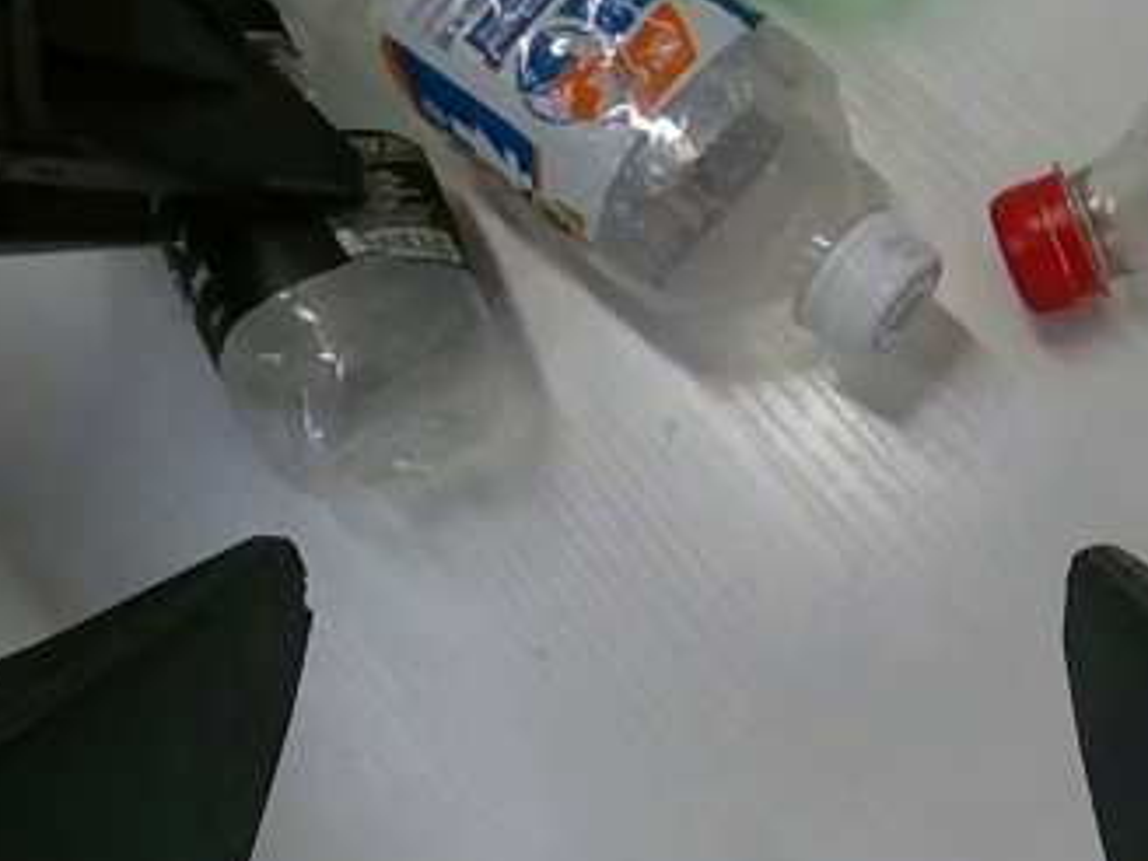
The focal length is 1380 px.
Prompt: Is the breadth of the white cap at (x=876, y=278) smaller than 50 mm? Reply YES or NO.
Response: YES

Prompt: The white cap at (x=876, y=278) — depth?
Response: I'd estimate 288 mm.

